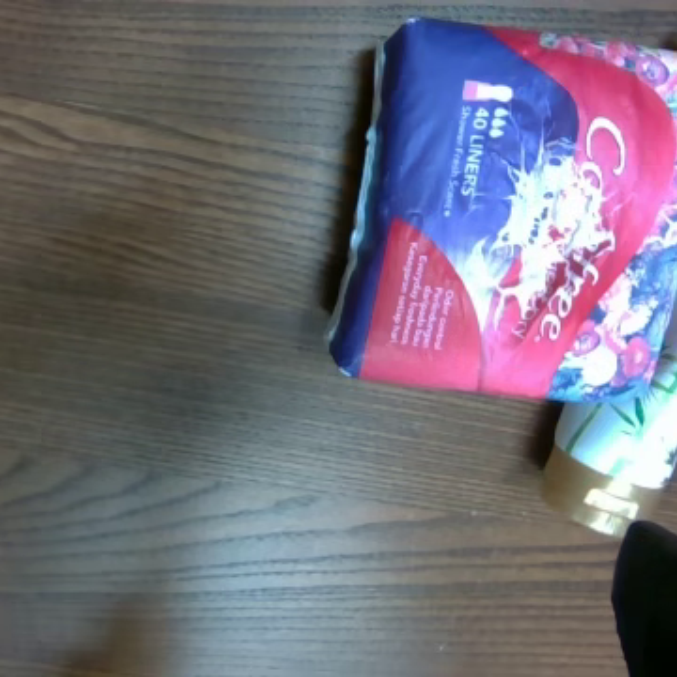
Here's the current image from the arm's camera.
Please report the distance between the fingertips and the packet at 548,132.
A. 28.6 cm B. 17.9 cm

B

